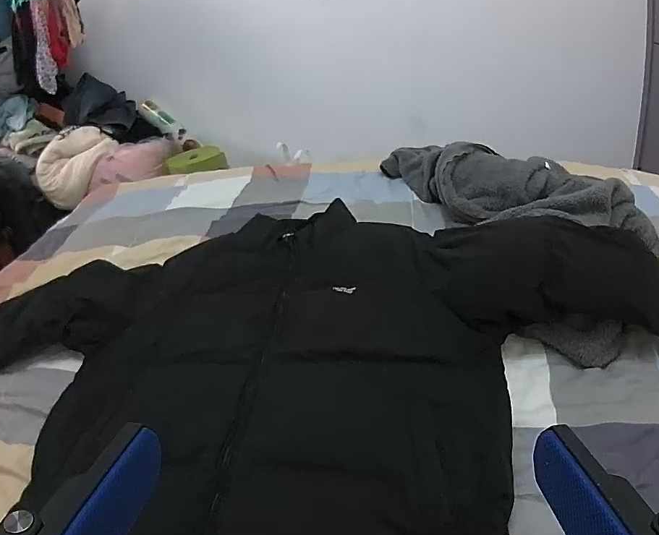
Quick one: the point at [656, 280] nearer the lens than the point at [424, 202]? yes
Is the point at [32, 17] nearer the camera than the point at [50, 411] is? no
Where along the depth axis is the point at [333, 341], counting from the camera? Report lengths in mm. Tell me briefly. 538 mm or so.
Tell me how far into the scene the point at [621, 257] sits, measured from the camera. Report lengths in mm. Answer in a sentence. Its depth is about 468 mm.
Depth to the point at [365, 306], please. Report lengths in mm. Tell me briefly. Approximately 590 mm.
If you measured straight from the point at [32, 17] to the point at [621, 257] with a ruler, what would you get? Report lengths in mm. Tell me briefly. Roughly 2191 mm in a straight line.
